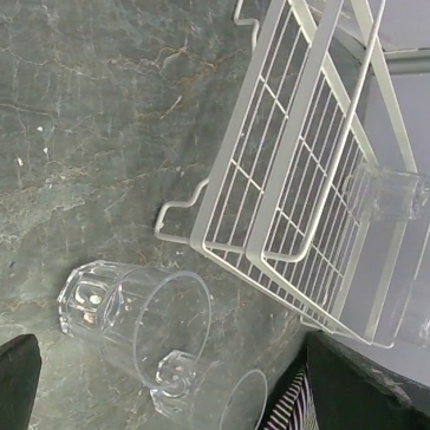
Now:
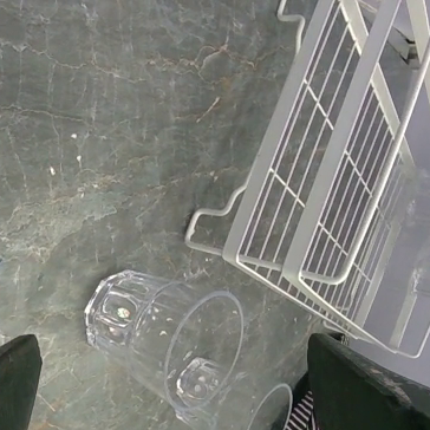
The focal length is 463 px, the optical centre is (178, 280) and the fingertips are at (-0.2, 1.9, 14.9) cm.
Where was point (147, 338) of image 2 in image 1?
[121, 327]
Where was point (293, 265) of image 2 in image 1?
[255, 246]
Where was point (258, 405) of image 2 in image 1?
[231, 392]
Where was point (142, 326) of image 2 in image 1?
[114, 314]
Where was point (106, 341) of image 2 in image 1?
[81, 329]
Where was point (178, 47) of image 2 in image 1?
[139, 48]
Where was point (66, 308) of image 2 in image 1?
[39, 296]
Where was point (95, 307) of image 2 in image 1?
[67, 295]
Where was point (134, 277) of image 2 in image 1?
[104, 265]
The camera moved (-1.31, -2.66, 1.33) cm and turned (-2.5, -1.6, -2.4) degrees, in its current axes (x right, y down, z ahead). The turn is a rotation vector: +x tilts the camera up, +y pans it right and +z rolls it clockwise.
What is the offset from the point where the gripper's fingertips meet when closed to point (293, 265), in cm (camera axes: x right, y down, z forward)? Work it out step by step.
Same point in image 1: (255, 246)
Lens distortion: small
Without the rotation = (255, 246) rotated by (2.5, 1.6, 2.4) degrees = (270, 229)
Parallax in y = 229 − 265 = -36 px
Pixels from centre = 229 − 280 = -51 px
Depth = (focal length × move down − pixels from centre × move ahead) ÷ parallax = (463 × (-2.66) − (-51) × 1.33) ÷ (-36) = (-1231.58 − (-67.83)) ÷ (-36) = -1163.75 ÷ (-36) = 32.3 cm
Right of the camera = (x − centre x) × depth ÷ focal length = (293 − 178) × 32.3 ÷ 463 = 8.0 cm
Down from the camera = (y − centre y) × depth ÷ focal length = (265 − 280) × 32.3 ÷ 463 = -1.0 cm
From the fingertips = (right, down, depth) − fingertips = (8.0, -1.0, 32.3) − (-0.2, 1.9, 14.9) = (8.2, -2.9, 17.4) cm
Would closing now pinch that exact spot? no
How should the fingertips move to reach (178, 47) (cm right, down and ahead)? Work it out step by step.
Same point in image 1: (139, 48)
Lens distortion: small
Without the rotation = (139, 48) rotated by (2.5, 1.6, 2.4) degrees = (162, 21)
Parallax in y = 21 − 47 = -26 px
Pixels from centre = 21 − 280 = -259 px
Depth = (focal length × move down − pixels from centre × move ahead) ÷ parallax = (463 × (-2.66) − (-259) × 1.33) ÷ (-26) = (-1231.58 − (-344.47)) ÷ (-26) = -887.11 ÷ (-26) = 34.1 cm
Right of the camera = (x − centre x) × depth ÷ focal length = (178 − 178) × 34.1 ÷ 463 = 0.0 cm
Down from the camera = (y − centre y) × depth ÷ focal length = (47 − 280) × 34.1 ÷ 463 = -17.2 cm
From the fingertips = (right, down, depth) − fingertips = (0.0, -17.2, 34.1) − (-0.2, 1.9, 14.9) = (0.2, -19.1, 19.2) cm
Would closing now pinch that exact spot? no
